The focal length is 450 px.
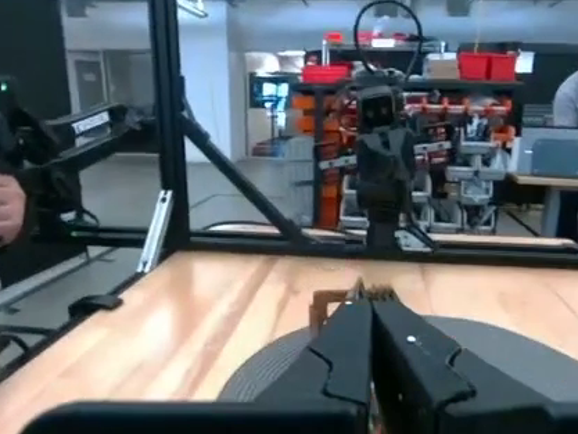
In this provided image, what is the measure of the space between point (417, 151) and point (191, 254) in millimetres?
406

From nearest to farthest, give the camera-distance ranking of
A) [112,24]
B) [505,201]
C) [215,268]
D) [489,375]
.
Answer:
1. [489,375]
2. [215,268]
3. [505,201]
4. [112,24]

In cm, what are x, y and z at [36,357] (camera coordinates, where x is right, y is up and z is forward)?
(-25.3, -14.1, 47.0)

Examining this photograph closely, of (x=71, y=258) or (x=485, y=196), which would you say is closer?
(x=485, y=196)

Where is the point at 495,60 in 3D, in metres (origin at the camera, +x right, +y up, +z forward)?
(0.917, 0.694, 1.968)

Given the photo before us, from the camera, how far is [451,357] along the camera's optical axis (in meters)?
0.07

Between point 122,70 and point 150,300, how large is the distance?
4.14m

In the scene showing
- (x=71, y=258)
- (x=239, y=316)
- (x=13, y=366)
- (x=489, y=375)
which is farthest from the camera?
(x=71, y=258)

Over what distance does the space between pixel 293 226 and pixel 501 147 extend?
157.7 centimetres

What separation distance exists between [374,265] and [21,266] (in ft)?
8.45

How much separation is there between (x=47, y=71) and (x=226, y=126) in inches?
75.77

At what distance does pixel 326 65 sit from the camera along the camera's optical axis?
255.3 centimetres

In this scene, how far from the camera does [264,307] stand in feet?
1.89

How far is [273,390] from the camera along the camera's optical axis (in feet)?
0.21

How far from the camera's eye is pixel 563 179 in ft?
6.30

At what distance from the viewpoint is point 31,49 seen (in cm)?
268.7

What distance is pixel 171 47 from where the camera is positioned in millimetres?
748

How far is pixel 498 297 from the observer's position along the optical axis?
0.59 m

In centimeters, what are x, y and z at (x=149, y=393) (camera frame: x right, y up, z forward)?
(-12.4, -15.7, 40.8)

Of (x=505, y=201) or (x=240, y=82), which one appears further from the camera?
(x=240, y=82)

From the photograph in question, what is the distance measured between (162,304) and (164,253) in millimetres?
198

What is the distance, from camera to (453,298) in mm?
590
